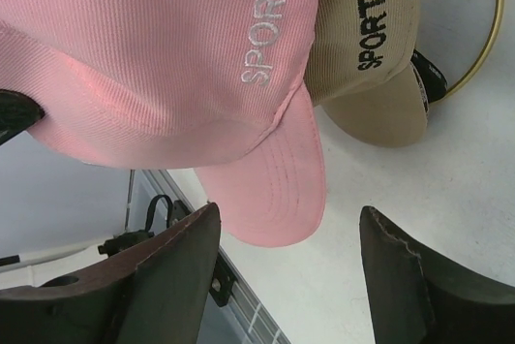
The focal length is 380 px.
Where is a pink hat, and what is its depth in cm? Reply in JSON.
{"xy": [157, 45], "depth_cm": 12.6}
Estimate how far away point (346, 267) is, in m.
0.390
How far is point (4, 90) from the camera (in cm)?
15.6
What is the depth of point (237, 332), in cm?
56.6
